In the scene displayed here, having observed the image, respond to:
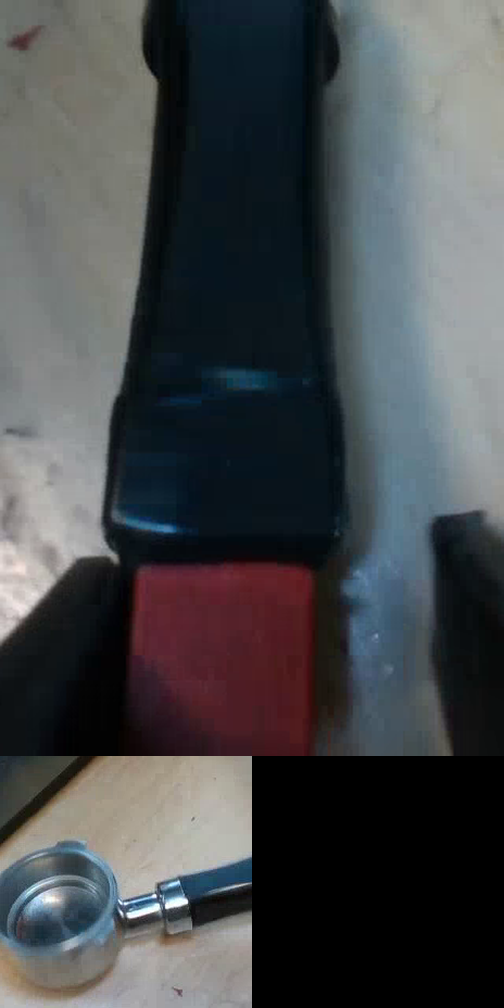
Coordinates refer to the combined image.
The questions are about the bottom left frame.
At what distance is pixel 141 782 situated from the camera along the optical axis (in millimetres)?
384

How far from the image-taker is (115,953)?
31.2 cm

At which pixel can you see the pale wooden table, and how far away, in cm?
[239,780], 38.5 cm

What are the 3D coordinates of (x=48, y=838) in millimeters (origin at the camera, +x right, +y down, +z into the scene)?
(-43, -24, 361)

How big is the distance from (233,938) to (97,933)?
77mm

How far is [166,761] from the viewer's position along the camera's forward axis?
39.3 centimetres

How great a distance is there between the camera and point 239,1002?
0.31m

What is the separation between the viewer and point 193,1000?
0.31 metres

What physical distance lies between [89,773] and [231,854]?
0.10m

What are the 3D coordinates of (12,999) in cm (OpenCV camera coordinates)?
(-5.2, 5.4, 30.9)

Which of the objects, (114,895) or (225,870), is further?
(225,870)

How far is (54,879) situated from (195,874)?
0.07 m

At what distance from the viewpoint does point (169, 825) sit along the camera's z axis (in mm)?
366

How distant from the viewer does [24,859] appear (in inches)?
11.76

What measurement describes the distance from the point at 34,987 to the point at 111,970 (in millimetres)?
37

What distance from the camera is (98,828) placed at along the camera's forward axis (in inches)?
14.35

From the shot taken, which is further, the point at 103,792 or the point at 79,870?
the point at 103,792

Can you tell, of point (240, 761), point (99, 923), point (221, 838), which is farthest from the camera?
point (240, 761)
